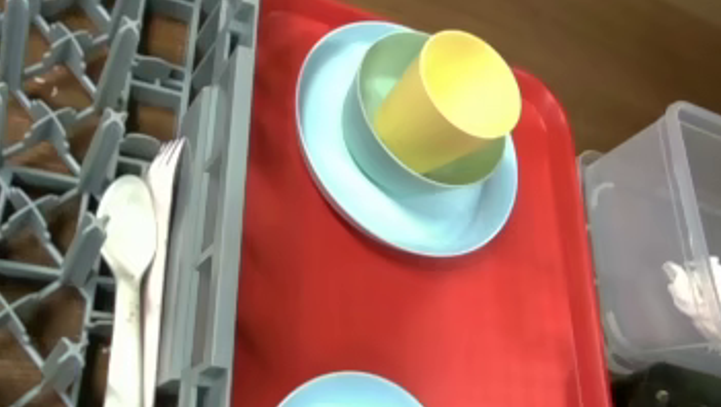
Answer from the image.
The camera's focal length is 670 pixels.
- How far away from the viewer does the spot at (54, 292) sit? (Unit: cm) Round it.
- The distance between the lens and the spot at (54, 292) is 33 cm.
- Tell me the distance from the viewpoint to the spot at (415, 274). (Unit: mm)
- The depth of the spot at (415, 274) is 455 mm.
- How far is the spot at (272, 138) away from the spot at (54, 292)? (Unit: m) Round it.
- The distance separating the spot at (272, 138) and the spot at (54, 292) is roughly 0.17 m.
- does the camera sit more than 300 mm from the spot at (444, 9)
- yes
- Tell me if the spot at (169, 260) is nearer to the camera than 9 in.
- no
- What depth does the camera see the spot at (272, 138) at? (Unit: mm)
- From the viewpoint of this photo, the spot at (272, 138) is 439 mm away.
